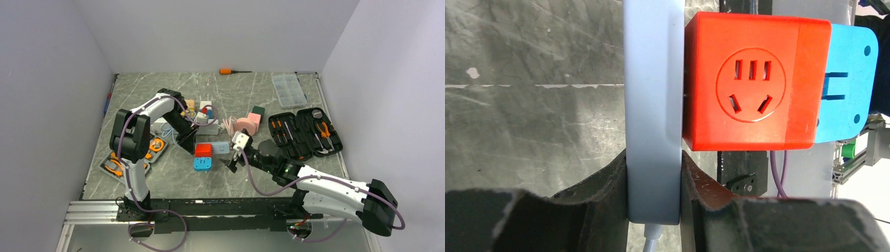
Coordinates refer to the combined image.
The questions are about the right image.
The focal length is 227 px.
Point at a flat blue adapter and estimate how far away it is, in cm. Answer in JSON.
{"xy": [850, 86], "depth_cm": 12.9}
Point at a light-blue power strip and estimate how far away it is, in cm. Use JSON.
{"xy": [652, 94], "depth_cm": 10.0}
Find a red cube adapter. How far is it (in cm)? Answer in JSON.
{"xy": [754, 78], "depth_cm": 9.5}
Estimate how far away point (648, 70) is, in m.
0.10
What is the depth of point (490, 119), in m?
0.16
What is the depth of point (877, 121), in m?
0.81
